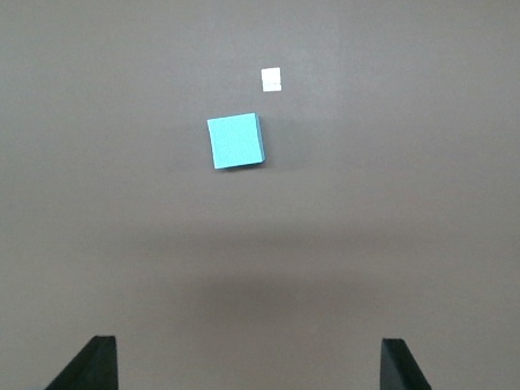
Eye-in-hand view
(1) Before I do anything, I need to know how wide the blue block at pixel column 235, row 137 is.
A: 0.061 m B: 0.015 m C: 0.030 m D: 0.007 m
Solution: A: 0.061 m
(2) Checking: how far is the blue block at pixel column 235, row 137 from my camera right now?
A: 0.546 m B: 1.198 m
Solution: A: 0.546 m
